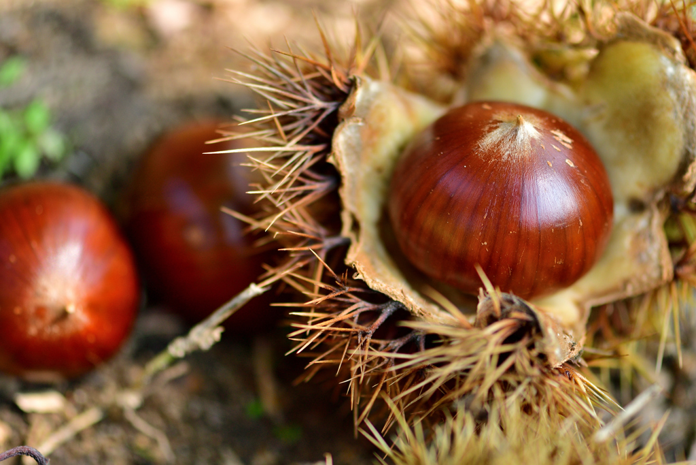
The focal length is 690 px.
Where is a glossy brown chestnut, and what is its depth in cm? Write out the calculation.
Position in the image: (501, 200)
Endpoints: (393, 185), (612, 214)
Size in the image = sqrt((612 - 393)**2 + (214 - 185)**2) = 221 px
Actual size ~ 2.9 cm
Distance from the camera = focal length * actual size / size in the image = 690 * 2.9 / 221 = 9.1 cm
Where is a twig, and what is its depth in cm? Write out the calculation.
Position in the image: (200, 333)
Endpoints: (143, 378), (263, 287)
Size in the image = sqrt((263 - 143)**2 + (378 - 287)**2) = 151 px
Actual size ~ 2.2 cm
Distance from the camera = focal length * actual size / size in the image = 690 * 2.2 / 151 = 10.1 cm
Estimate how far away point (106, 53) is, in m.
0.139
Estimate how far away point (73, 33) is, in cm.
13.7
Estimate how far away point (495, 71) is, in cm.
10.9
